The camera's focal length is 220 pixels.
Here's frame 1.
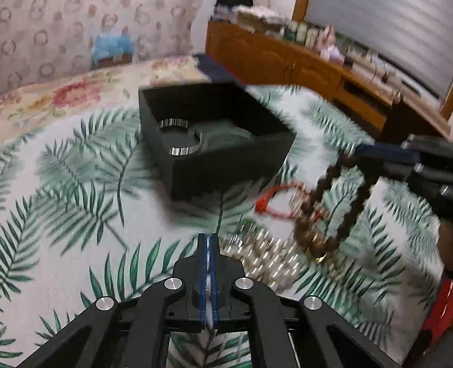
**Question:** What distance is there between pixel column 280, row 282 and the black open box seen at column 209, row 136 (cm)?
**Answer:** I get 18.5 cm.

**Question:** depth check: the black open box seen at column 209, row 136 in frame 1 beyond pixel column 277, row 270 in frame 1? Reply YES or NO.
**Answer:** YES

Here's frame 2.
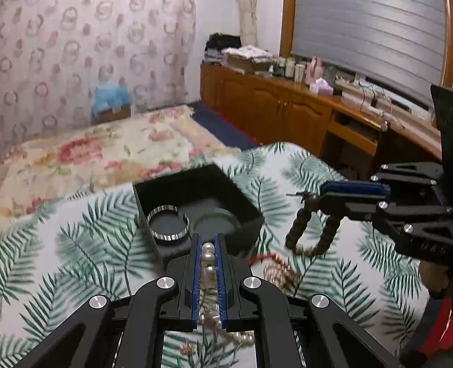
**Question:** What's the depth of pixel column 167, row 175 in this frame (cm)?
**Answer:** Around 29.7 cm.

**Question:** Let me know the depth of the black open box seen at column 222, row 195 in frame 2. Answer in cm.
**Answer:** About 32.9 cm.

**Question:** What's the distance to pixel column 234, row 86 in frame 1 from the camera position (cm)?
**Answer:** Roughly 26.7 cm.

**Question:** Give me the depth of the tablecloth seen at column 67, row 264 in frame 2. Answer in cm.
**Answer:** Estimated at 21.8 cm.

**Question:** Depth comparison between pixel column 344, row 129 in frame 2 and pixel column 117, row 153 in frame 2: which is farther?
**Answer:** Probably pixel column 344, row 129 in frame 2.

